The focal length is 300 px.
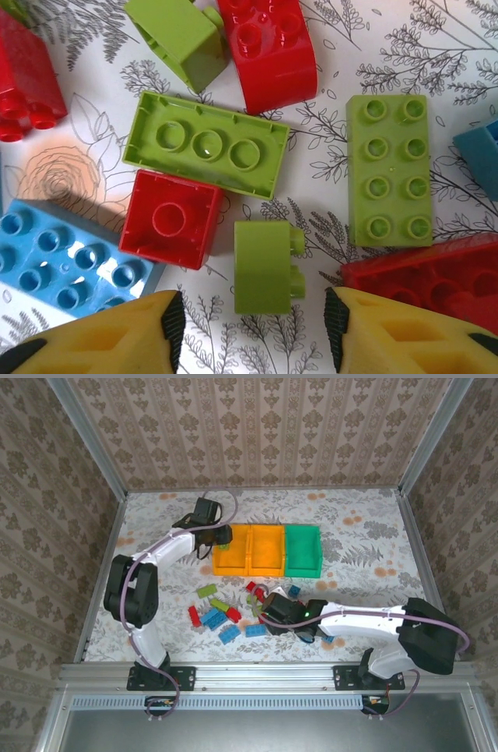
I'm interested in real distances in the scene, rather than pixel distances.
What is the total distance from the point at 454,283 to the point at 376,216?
36 mm

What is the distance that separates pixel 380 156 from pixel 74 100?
139 millimetres

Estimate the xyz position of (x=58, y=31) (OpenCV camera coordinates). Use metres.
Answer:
(-0.092, -0.074, 0.144)

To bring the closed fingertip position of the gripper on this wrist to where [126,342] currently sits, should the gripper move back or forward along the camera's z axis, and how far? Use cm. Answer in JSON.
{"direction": "back", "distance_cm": 3.2}

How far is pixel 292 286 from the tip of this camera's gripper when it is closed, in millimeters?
19

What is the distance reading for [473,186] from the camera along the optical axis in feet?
0.437

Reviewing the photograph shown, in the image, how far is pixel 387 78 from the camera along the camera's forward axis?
0.451 ft

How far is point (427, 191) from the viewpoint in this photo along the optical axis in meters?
0.120

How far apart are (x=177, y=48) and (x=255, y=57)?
31mm

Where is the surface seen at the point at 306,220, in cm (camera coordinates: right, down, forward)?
(2.4, 1.5, 13.4)

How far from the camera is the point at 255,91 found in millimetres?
126

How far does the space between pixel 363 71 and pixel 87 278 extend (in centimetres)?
14.7

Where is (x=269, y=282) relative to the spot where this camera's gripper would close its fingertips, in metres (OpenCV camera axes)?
(0.005, -0.003, 0.009)

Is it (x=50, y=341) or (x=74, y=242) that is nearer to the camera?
(x=50, y=341)

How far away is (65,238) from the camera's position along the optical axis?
0.383ft

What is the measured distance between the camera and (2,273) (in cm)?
11.6

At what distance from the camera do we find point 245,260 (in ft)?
0.339

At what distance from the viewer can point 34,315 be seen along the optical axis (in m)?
0.134

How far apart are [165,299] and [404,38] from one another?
148 mm

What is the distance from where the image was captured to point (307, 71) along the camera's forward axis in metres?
0.124

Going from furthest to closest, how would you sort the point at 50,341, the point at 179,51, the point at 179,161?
the point at 179,161, the point at 179,51, the point at 50,341

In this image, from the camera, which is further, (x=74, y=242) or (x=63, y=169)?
(x=63, y=169)

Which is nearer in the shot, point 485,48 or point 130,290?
point 130,290

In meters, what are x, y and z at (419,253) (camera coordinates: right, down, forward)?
(0.065, 0.026, 0.118)

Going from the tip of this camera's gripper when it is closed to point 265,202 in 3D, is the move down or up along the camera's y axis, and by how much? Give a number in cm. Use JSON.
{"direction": "up", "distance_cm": 2.9}

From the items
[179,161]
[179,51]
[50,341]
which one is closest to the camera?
[50,341]

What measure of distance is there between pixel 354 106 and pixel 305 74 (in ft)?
0.081
